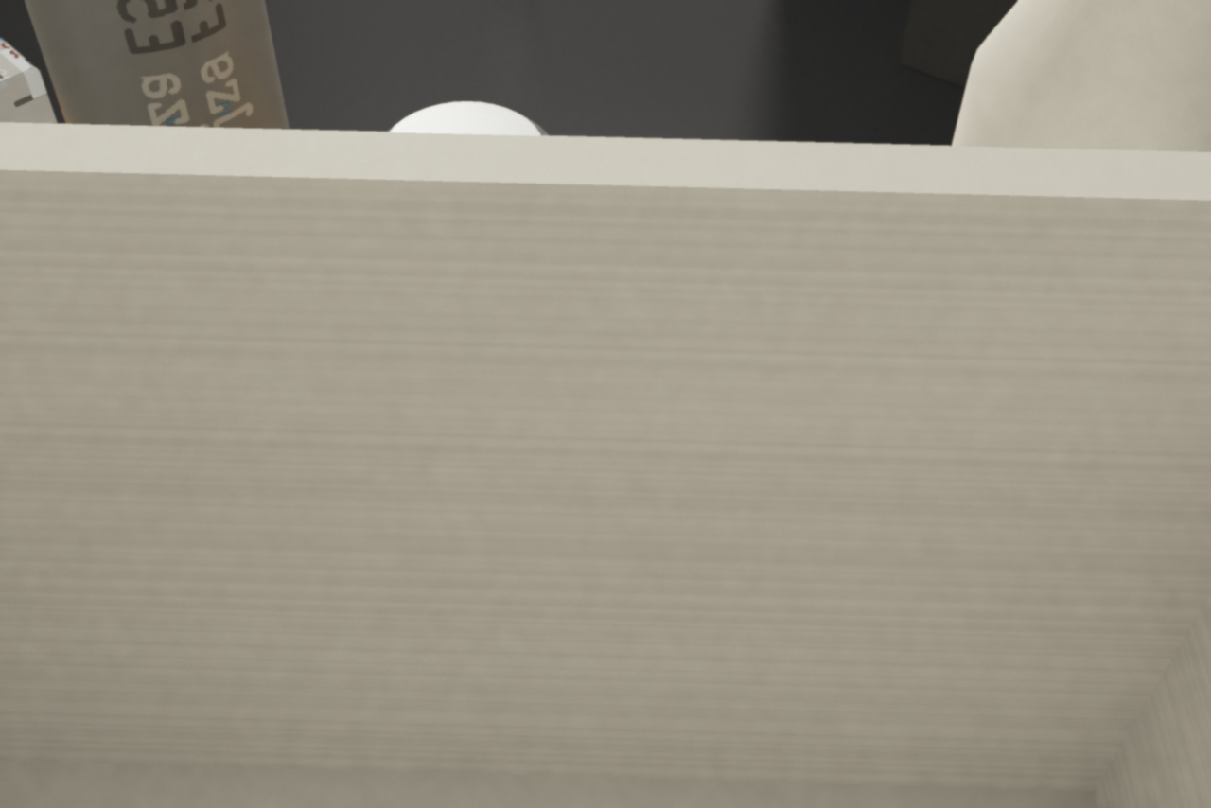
Input: State how much farther from the camera the spot at x=425, y=111 is than the spot at x=572, y=412.
Output: 112 mm
Input: State how much farther from the camera the spot at x=1162, y=673 is than the spot at x=1152, y=392.
Output: 77 mm
Input: What's the range from the camera to the spot at x=998, y=664?
Output: 351 mm
Input: Can you tell how far the spot at x=847, y=714 is from the camera?
Output: 372 mm
Input: Estimate how far from the lens the spot at x=798, y=597 is.
Output: 331 mm
